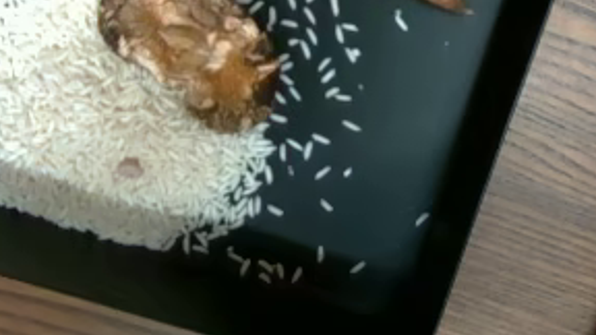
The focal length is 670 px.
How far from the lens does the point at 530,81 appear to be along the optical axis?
24.8cm

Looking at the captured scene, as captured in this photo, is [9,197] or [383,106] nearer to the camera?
[383,106]

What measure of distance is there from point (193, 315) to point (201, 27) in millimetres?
106

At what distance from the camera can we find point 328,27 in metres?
0.25

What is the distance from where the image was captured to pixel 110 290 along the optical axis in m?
0.27

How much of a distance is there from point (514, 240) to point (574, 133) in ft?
0.16

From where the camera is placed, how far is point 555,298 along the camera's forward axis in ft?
0.85

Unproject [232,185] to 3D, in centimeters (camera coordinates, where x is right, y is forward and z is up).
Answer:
(-2.3, 26.5, -0.7)

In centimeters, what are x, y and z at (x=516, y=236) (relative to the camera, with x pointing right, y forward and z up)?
(8.7, 25.7, -2.8)

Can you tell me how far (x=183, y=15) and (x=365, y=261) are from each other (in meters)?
0.11

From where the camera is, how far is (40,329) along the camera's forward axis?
0.942ft

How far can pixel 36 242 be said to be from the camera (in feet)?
0.89

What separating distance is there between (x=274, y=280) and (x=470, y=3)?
0.427 ft

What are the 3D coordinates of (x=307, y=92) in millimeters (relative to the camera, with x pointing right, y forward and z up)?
(5, 257, 28)

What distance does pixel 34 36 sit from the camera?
0.27 meters

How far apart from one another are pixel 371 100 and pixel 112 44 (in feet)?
0.30

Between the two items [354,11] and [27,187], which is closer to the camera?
[354,11]

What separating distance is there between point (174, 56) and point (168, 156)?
43mm

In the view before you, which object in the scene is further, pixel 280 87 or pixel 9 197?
pixel 9 197

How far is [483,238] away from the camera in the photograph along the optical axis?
25.9 centimetres

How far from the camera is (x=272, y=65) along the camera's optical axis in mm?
243
